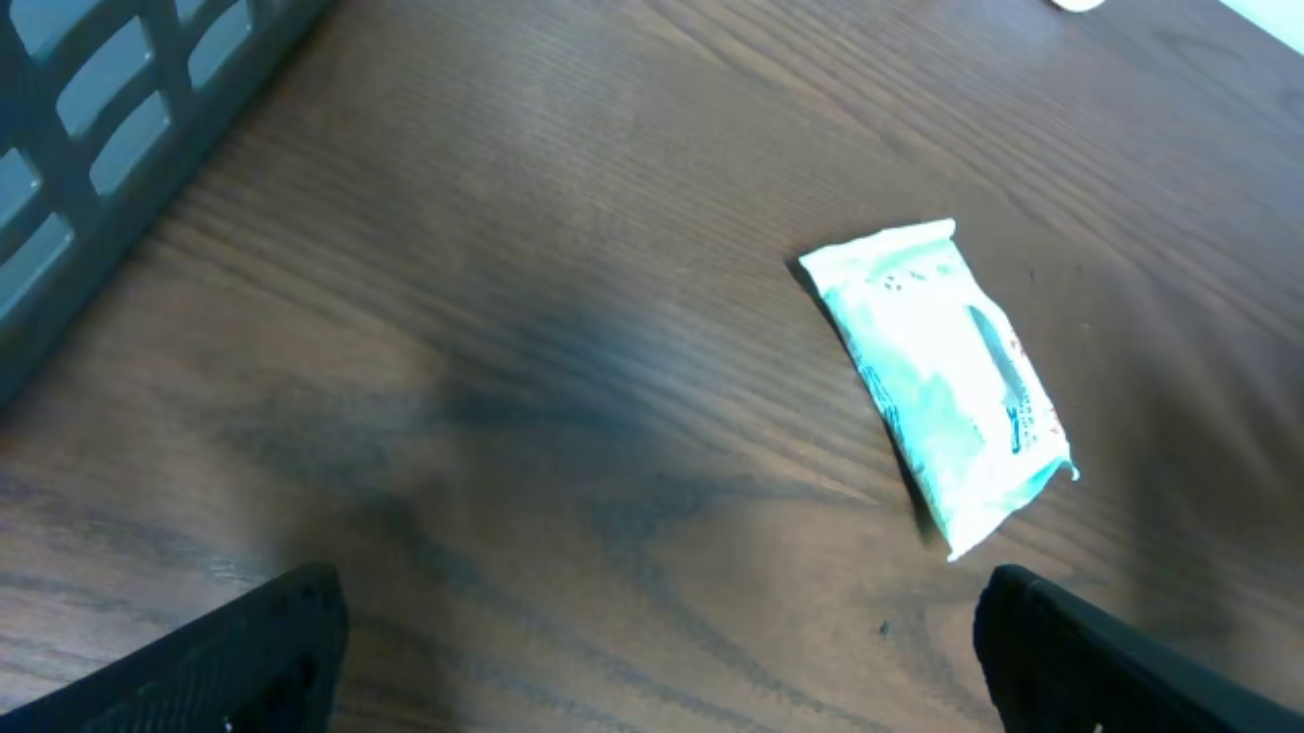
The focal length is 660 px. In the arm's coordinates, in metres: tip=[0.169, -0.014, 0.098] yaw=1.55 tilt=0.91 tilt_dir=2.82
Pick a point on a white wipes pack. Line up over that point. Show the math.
White wipes pack: pixel (944, 367)
Spot straight below the gripper: (516, 621)
Offset right in the picture ~ 0.145 m
Offset up in the picture ~ 0.090 m
Picture right, in the arm's axes = (cos(yaw), sin(yaw)) = (cos(1.55), sin(1.55)) = (0.021, 1.000)
Picture up, in the arm's axes = (-sin(yaw), cos(yaw)) = (-1.000, 0.021)
Move = offset right * picture right + offset up * picture up = 0.145 * (0.021, 1.000) + 0.090 * (-1.000, 0.021) = (-0.087, 0.147) m
Goal = tip + move = (0.169, -0.014) + (-0.087, 0.147) = (0.082, 0.133) m
Length of the move = sqrt((-0.087)**2 + 0.147**2) = 0.171 m
Lined up before the move (within 0.02 m)? 0.171 >= 0.02, so no
